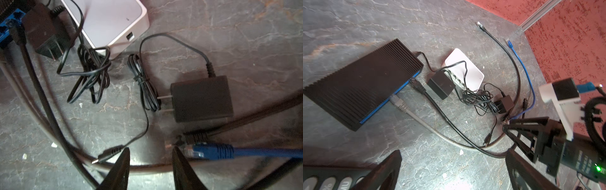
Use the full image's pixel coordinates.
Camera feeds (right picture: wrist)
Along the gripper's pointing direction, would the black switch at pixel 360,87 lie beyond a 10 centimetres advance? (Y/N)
N

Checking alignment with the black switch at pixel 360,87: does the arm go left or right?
left

